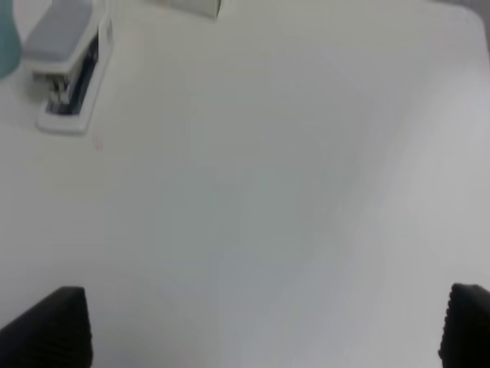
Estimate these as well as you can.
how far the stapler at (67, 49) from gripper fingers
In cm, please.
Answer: 35.8
